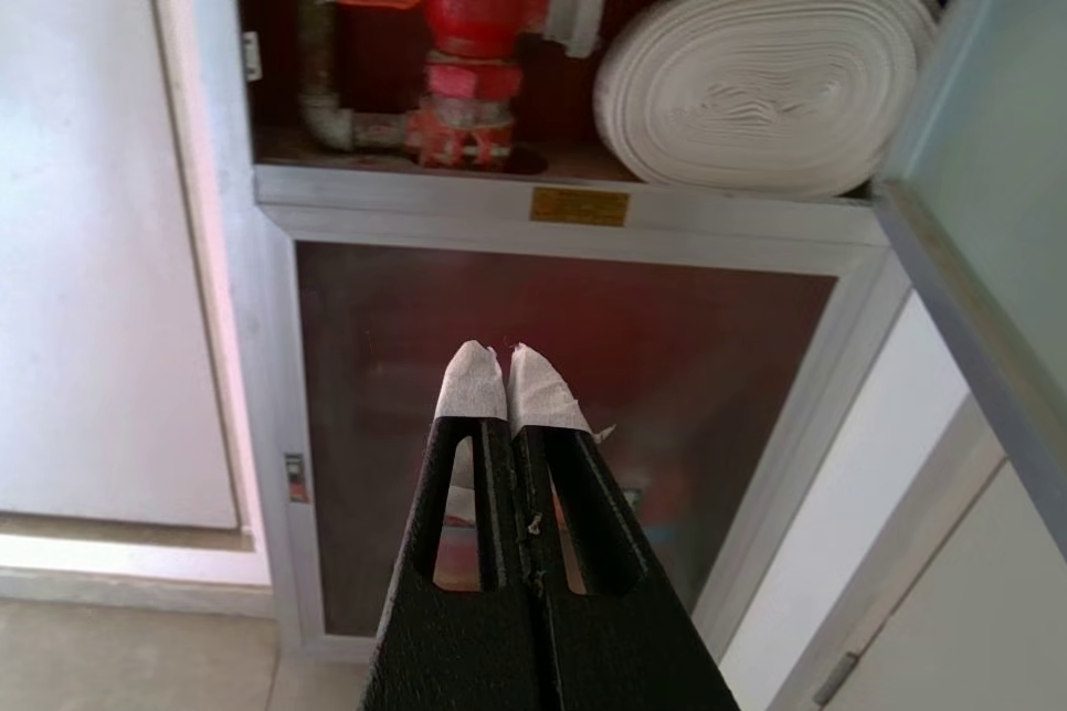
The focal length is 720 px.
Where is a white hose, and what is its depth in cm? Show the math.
Pixel: (751, 86)
Edge pixels: (595, 97), (909, 97)
Apparent size = 909 - 595 = 314 px
Physical size ~ 28.0 cm
Depth = focal length * physical size / apparent size = 720 * 28.0 / 314 = 64.2 cm
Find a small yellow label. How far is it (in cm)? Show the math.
Pixel: (564, 205)
Edge pixels: (532, 203), (626, 210)
Apparent size = sqrt((626 - 532)**2 + (210 - 203)**2) = 94 px
Physical size ~ 9.1 cm
Depth = focal length * physical size / apparent size = 720 * 9.1 / 94 = 69.7 cm
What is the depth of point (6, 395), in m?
1.151
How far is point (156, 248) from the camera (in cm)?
98.0
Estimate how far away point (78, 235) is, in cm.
97.3
